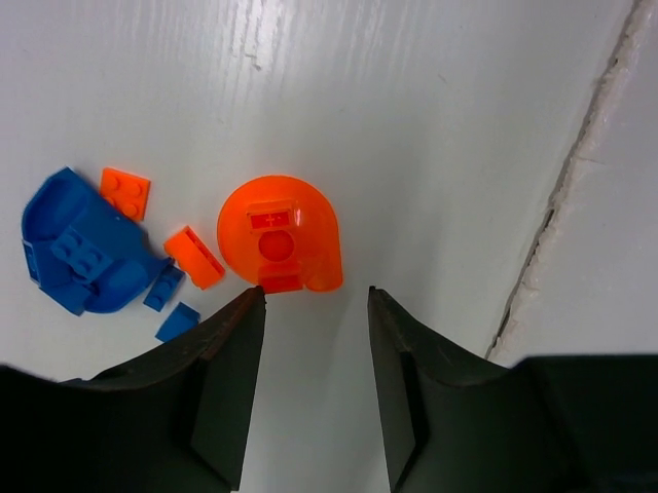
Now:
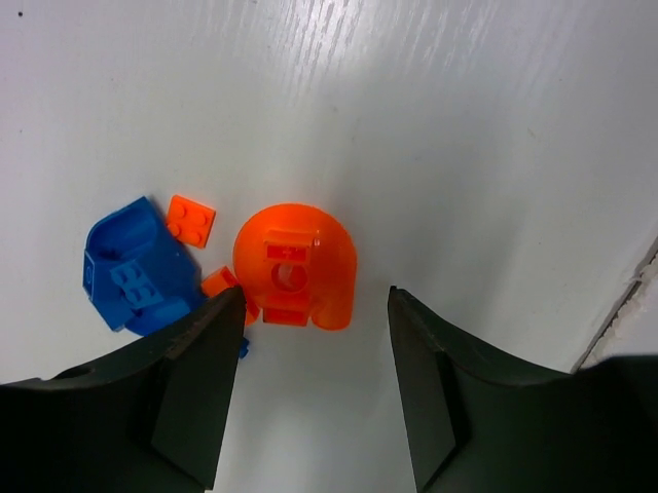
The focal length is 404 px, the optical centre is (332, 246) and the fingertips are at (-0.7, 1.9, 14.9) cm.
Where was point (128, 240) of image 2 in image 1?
[64, 218]
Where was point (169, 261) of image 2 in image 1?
[109, 226]
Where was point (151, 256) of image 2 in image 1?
[89, 223]
